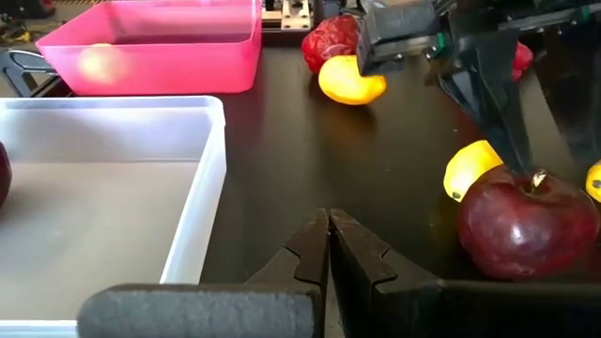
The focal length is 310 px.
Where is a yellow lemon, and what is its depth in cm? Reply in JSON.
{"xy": [353, 89], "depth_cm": 33.5}
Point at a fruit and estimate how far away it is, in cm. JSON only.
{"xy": [529, 219], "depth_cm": 16.3}
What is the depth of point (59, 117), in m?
0.267
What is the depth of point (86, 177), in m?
0.281
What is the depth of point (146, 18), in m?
0.493
